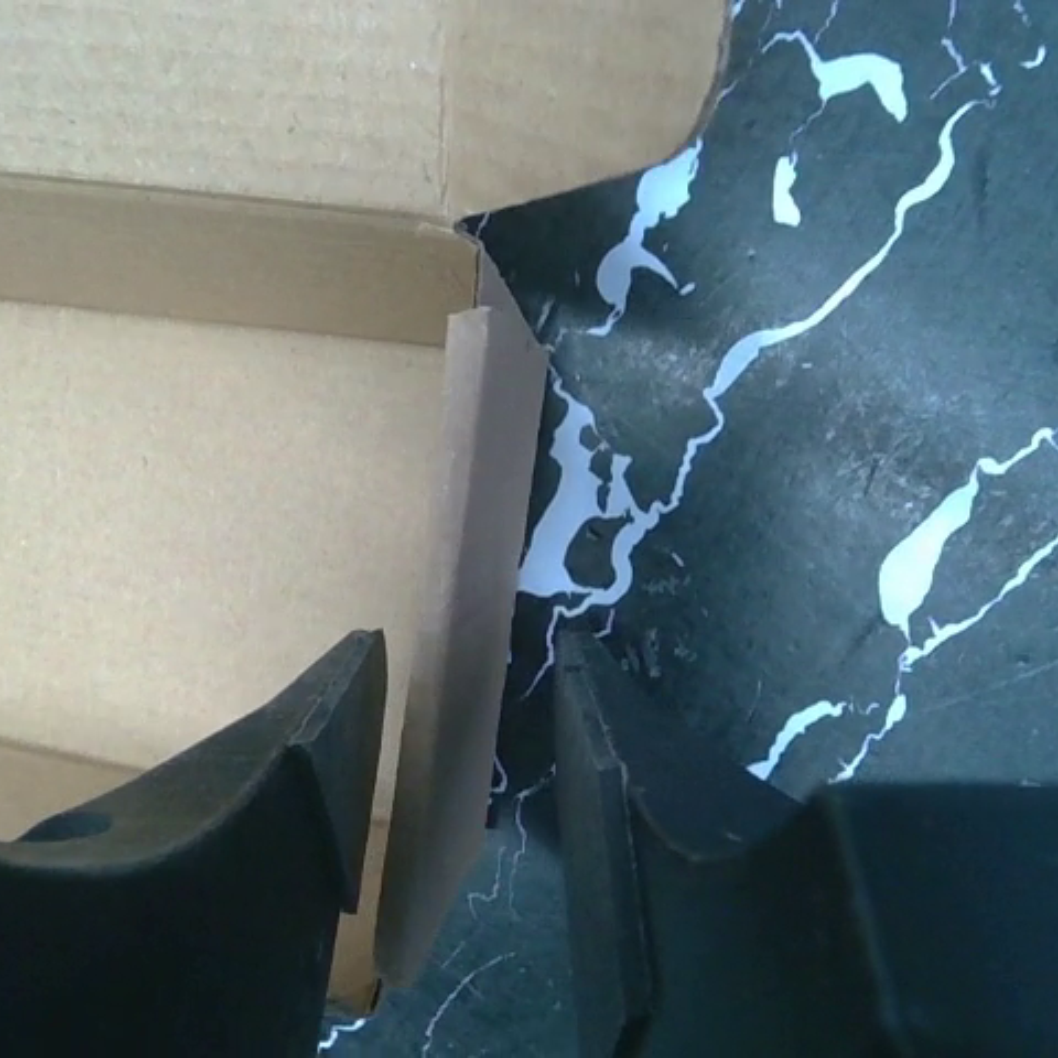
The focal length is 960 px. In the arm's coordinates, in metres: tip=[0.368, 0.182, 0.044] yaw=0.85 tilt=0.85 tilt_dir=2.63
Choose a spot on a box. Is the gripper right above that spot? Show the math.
Box: at (481, 552)
Going straight down, the gripper lands at: (462, 651)
Offset right in the image: about 0.007 m
Offset up in the image: about 0.017 m
Image right, in the arm's axes = (cos(yaw), sin(yaw)) = (cos(0.85), sin(0.85)) = (0.660, 0.751)
Image up, in the arm's axes = (-sin(yaw), cos(yaw)) = (-0.751, 0.660)
Move = offset right * image right + offset up * image up = 0.007 * (0.660, 0.751) + 0.017 * (-0.751, 0.660) = (-0.008, 0.016) m
Target = tip + move = (0.368, 0.182) + (-0.008, 0.016) = (0.360, 0.198) m
Distance to move = sqrt((-0.008)^2 + 0.016^2) = 0.018 m
Lined up (within 0.02 m)? 0.018 < 0.02, so yes
